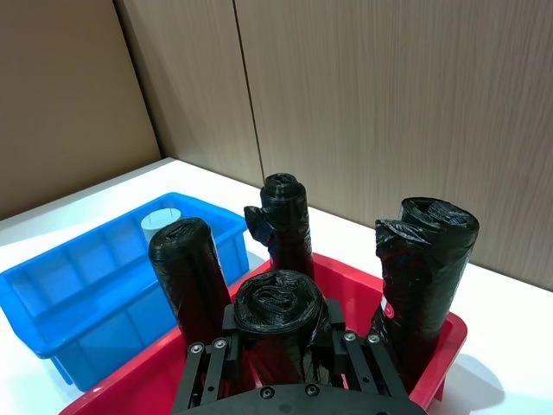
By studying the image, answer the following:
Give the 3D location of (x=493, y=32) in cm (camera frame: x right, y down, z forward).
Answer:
(19.0, -15.3, 29.3)

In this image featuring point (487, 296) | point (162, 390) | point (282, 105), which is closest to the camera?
point (162, 390)

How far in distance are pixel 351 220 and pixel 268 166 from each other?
0.183 metres

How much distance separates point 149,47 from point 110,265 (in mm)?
506

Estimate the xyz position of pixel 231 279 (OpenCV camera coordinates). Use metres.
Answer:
(-0.054, 0.089, 0.422)

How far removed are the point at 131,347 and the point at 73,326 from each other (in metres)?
0.122

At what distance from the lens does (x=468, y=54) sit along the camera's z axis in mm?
313

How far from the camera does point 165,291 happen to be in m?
0.230

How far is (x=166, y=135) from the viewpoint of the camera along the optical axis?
861 mm

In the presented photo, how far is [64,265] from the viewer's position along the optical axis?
0.426 meters

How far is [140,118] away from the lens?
850mm

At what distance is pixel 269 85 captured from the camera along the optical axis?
523 mm

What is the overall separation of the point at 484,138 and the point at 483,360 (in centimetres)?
20.8

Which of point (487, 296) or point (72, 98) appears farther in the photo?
point (72, 98)

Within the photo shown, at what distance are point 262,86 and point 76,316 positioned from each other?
1.356ft

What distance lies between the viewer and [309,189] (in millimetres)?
558

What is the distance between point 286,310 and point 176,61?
2.188 ft

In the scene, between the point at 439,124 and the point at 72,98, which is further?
the point at 72,98

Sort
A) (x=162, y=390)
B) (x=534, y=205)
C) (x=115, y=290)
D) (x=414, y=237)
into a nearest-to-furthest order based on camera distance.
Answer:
(x=414, y=237), (x=162, y=390), (x=534, y=205), (x=115, y=290)

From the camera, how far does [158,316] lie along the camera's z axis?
0.350m

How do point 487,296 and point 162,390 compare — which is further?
point 487,296

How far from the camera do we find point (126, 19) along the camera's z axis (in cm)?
74.9

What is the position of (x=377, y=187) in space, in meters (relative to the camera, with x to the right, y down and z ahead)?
(0.137, -0.028, 0.458)
